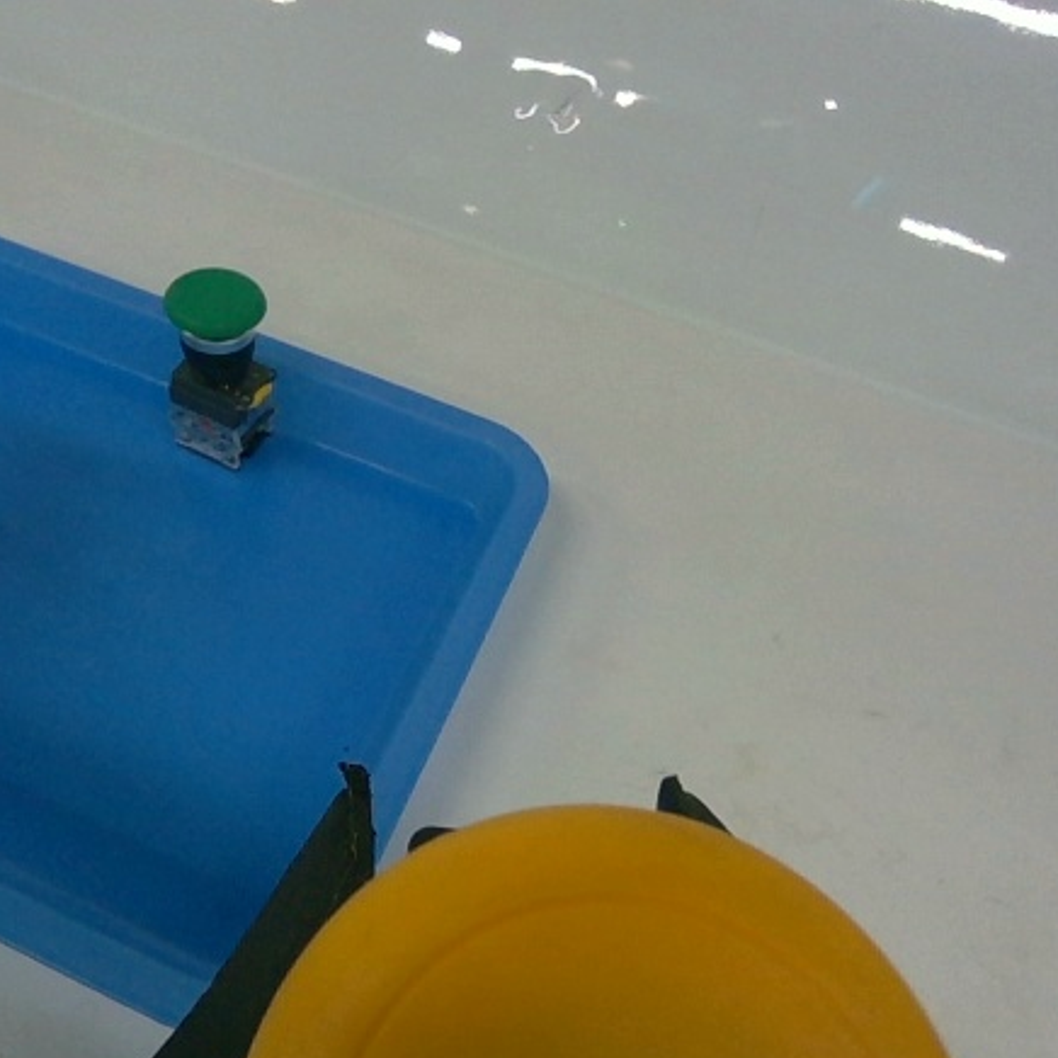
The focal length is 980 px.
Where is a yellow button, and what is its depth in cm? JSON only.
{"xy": [600, 1008], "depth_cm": 6.5}
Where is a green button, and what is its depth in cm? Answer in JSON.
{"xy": [217, 336], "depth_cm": 35.9}
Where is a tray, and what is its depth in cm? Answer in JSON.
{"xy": [115, 656], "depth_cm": 35.3}
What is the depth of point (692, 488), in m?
0.45
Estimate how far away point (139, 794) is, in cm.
32.1
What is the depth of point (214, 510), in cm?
39.9
